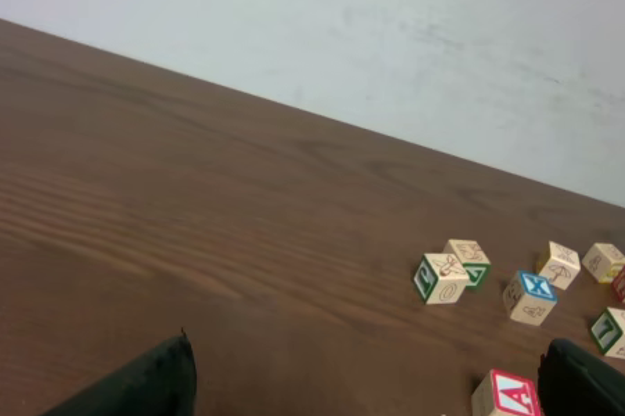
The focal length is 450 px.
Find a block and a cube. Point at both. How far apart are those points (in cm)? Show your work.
Block: at (620, 332), depth ≈ 36.3 cm
Cube: at (557, 265), depth ≈ 42.2 cm
Gap in the image plane ≈ 5.3 cm
Depth gap = 42.2 - 36.3 = 5.9 cm
Straight-line distance = sqrt(gap in the image plane^2 + depth gap^2) = sqrt(5.3^2 + 5.9^2) = 7.9 cm
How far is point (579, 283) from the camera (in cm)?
46.0
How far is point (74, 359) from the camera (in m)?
0.24
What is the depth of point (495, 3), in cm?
52.6
